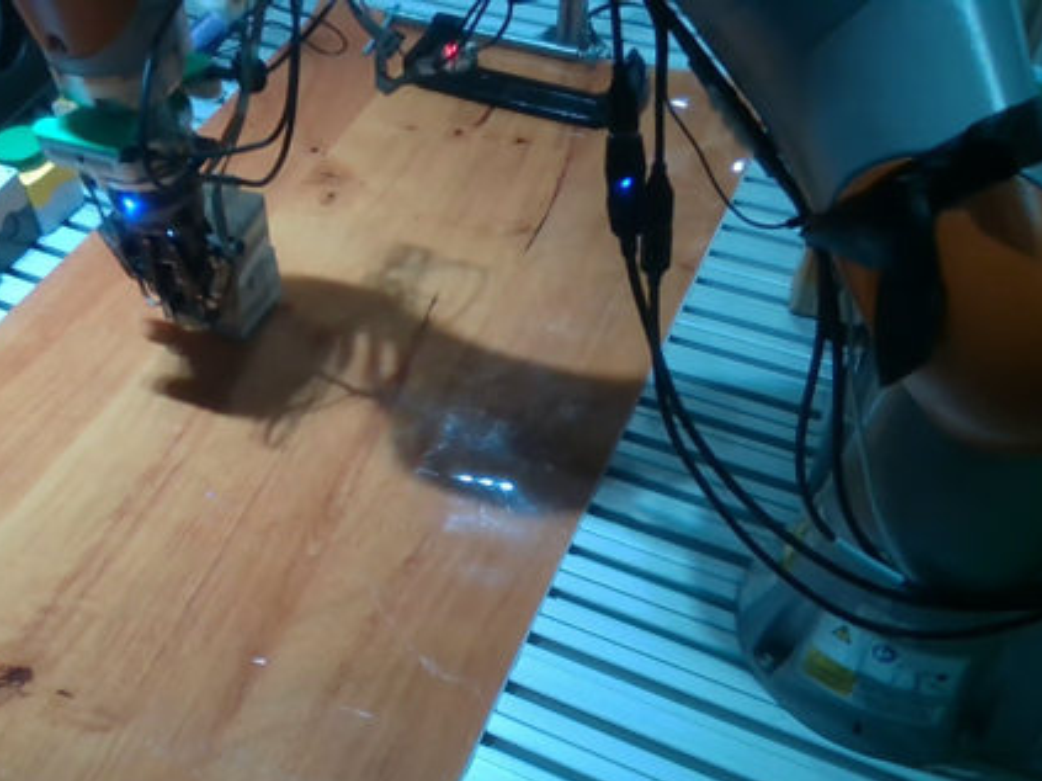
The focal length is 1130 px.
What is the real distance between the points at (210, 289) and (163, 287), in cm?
5.6
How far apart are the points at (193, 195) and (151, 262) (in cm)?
9.0
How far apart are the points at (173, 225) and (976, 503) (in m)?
0.631
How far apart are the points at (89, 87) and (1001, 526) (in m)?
0.671
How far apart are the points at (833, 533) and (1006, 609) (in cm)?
10.4
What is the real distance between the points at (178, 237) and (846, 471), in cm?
57.1
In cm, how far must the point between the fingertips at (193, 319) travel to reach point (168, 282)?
4.3
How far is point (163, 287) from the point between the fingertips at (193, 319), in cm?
4.4
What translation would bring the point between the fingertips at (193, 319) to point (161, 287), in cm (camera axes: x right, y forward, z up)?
-2.4, -2.8, 2.6
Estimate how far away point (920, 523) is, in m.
0.664
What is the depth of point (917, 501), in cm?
66.7
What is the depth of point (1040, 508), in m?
0.650
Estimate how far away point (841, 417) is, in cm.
72.2
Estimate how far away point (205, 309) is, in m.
1.032
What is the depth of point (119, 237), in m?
1.008
